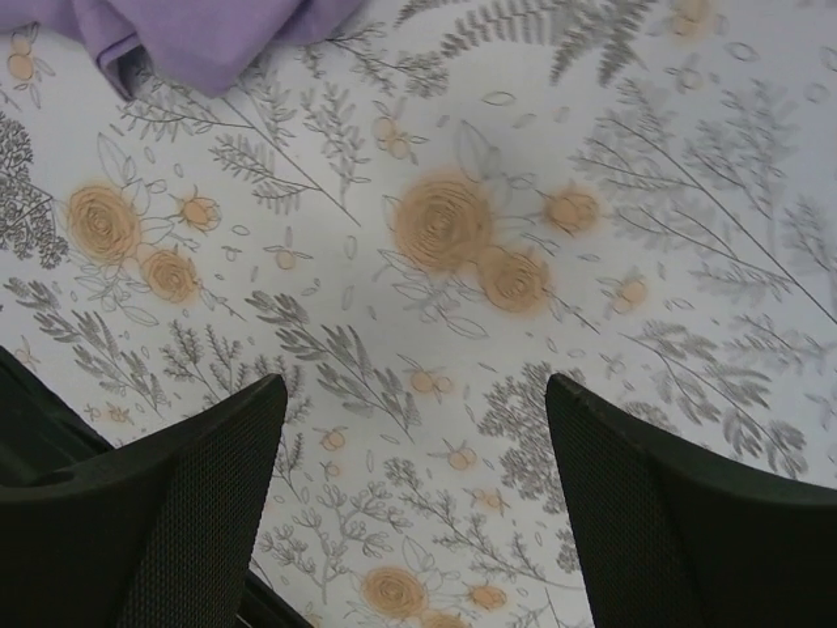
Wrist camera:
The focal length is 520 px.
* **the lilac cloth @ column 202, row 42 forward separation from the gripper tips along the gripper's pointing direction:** 12.1 cm
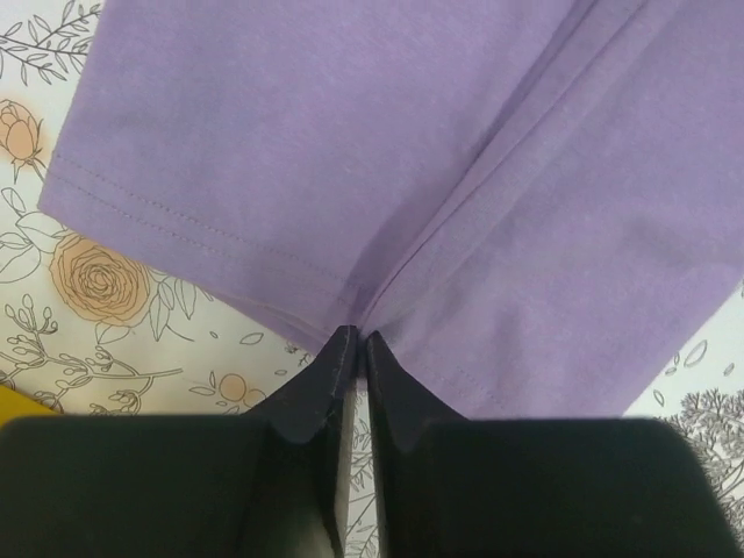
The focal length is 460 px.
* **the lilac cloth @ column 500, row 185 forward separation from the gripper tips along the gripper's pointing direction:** 3.4 cm
